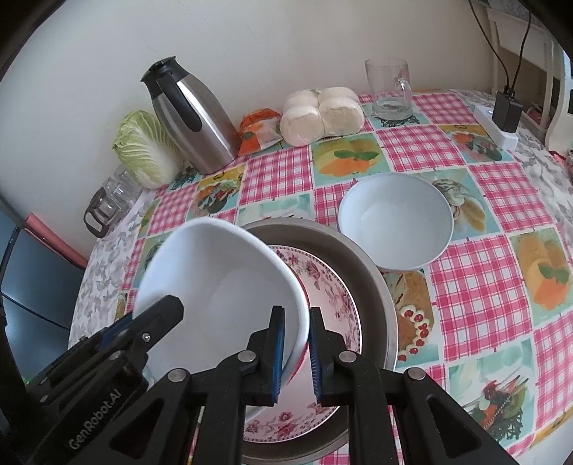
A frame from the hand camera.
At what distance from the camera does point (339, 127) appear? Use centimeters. about 36.2 cm
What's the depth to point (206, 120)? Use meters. about 0.383 m
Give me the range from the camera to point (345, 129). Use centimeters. about 36.2 cm
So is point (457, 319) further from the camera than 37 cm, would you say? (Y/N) N
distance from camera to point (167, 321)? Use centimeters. about 11.6 cm
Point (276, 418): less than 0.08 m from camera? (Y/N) N
